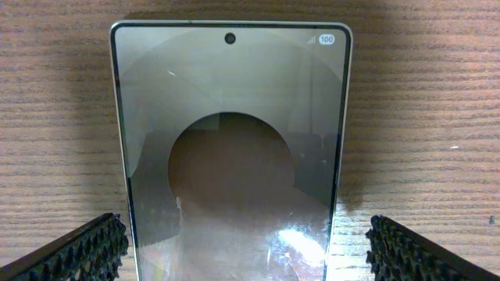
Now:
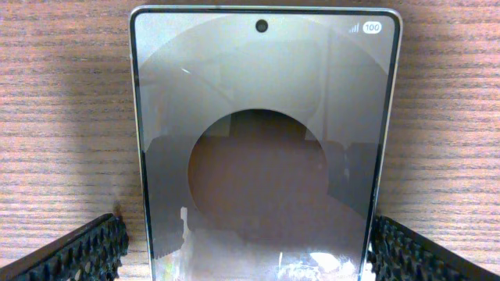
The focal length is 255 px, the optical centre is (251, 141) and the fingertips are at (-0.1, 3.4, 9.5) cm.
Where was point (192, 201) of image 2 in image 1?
[172, 198]
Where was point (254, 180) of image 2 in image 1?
[229, 175]
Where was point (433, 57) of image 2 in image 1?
[384, 63]
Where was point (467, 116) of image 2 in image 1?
[416, 115]
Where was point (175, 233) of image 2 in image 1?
[158, 228]
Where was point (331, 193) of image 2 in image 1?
[297, 185]
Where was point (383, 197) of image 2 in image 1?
[345, 189]
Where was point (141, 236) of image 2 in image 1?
[128, 232]
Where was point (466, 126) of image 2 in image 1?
[416, 124]
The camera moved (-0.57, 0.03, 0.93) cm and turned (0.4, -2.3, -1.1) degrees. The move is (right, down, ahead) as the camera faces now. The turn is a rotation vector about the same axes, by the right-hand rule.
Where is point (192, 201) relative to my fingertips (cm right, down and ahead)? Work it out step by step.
Match in image 1: (172, 198)
Lens distortion: small
Without the rotation = (172, 198) rotated by (-0.4, 2.3, 1.1) degrees = (182, 198)
Parallax in x = 182 − 192 = -10 px
Pixels from centre = 182 − 251 = -69 px
Depth = (focal length × move right − pixels from centre × move ahead) ÷ parallax = (255 × (-0.57) − (-69) × 0.93) ÷ (-10) = (-145.35 − (-64.17)) ÷ (-10) = -81.18 ÷ (-10) = 8.1 cm
Right of the camera = (x − centre x) × depth ÷ focal length = (192 − 251) × 8.1 ÷ 255 = -1.9 cm
Down from the camera = (y − centre y) × depth ÷ focal length = (201 − 141) × 8.1 ÷ 255 = 1.9 cm
From the fingertips = (right, down, depth) − fingertips = (-1.9, 1.9, 8.1) − (-0.1, 3.4, 9.5) = (-1.8, -1.5, -1.4) cm
Would closing now pinch that exact spot? no
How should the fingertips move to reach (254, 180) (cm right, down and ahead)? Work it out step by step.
Match in image 1: (229, 175)
Lens distortion: small
Without the rotation = (229, 175) rotated by (-0.4, 2.3, 1.1) degrees = (239, 176)
Parallax in x = 239 − 254 = -15 px
Pixels from centre = 239 − 251 = -12 px
Depth = (focal length × move right − pixels from centre × move ahead) ÷ parallax = (255 × (-0.57) − (-12) × 0.93) ÷ (-15) = (-145.35 − (-11.16)) ÷ (-15) = -134.19 ÷ (-15) = 8.9 cm
Right of the camera = (x − centre x) × depth ÷ focal length = (254 − 251) × 8.9 ÷ 255 = 0.1 cm
Down from the camera = (y − centre y) × depth ÷ focal length = (180 − 141) × 8.9 ÷ 255 = 1.4 cm
From the fingertips = (right, down, depth) − fingertips = (0.1, 1.4, 8.9) − (-0.1, 3.4, 9.5) = (0.2, -2.0, -0.6) cm
Would closing now pinch that exact spot? no
